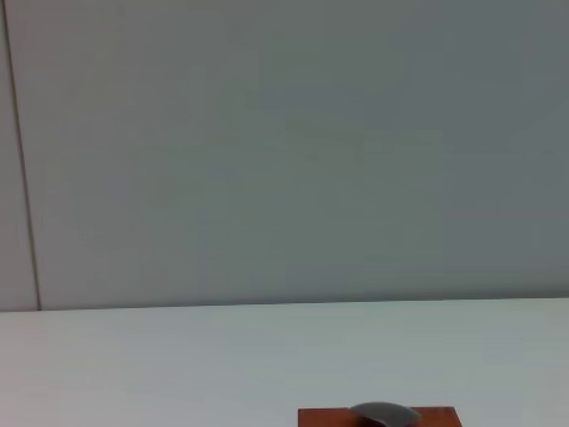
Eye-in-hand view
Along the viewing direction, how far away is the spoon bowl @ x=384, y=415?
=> About 27.1cm.
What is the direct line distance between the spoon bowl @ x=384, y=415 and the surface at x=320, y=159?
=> About 21.2cm.
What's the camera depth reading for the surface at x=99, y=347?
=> About 42.2cm.
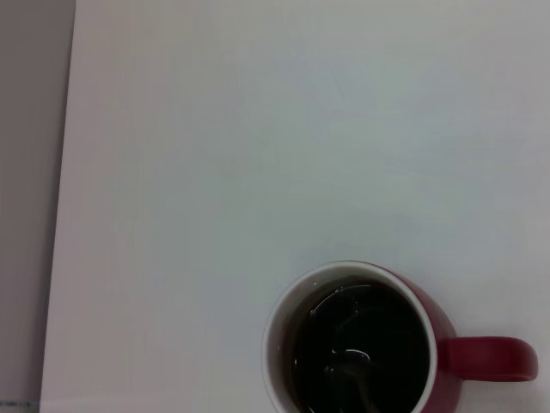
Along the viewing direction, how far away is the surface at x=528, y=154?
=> About 31.0cm.
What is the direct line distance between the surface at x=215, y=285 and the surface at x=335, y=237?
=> About 8.8cm.
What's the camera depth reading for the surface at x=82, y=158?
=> About 44.1cm.
